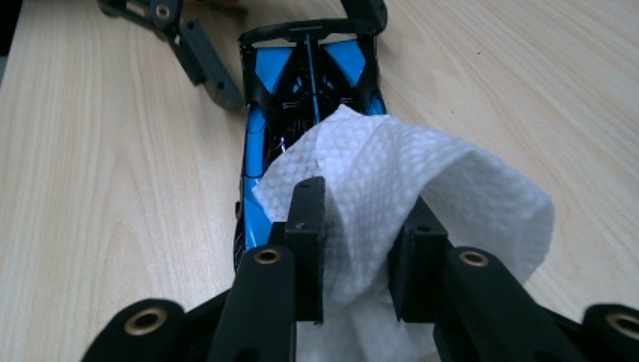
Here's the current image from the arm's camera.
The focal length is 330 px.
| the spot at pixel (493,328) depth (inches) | 2 |
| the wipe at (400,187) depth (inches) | 3 |
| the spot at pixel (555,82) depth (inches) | 7 |
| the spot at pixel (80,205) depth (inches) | 6 |
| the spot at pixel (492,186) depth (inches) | 3 |
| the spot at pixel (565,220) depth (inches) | 5 |
